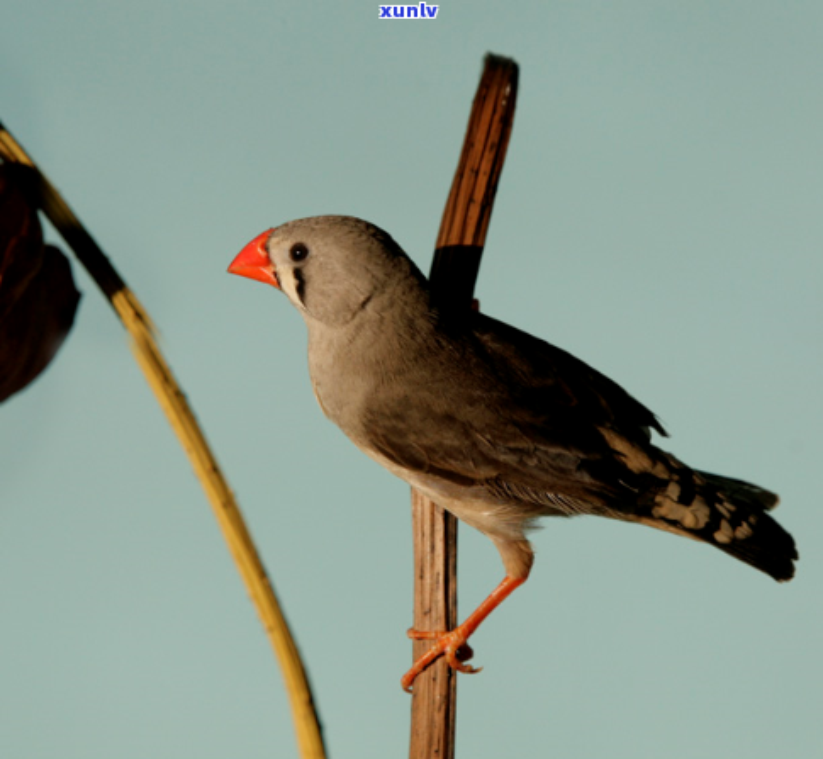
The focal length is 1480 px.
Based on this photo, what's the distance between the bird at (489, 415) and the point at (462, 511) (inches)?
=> 0.7
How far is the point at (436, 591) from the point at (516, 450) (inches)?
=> 1.1
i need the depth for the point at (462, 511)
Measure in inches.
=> 9.6
